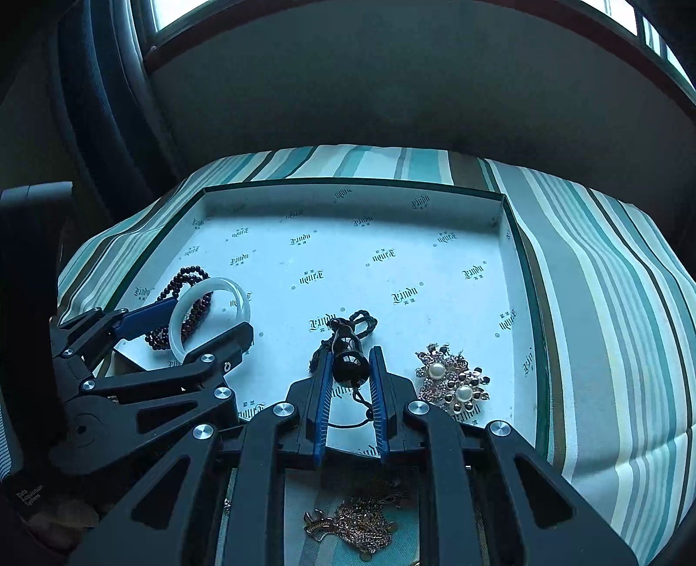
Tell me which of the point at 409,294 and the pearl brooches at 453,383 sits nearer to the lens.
The pearl brooches at 453,383.
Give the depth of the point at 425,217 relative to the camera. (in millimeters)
The camera is 233 millimeters from the point at 425,217.
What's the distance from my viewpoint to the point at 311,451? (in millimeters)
It's roughly 66 millimeters from the lens.
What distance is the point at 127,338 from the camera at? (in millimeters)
132 millimeters.
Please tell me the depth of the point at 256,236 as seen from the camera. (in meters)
0.248 meters.
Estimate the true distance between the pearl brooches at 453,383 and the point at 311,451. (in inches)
roughly 3.6 inches
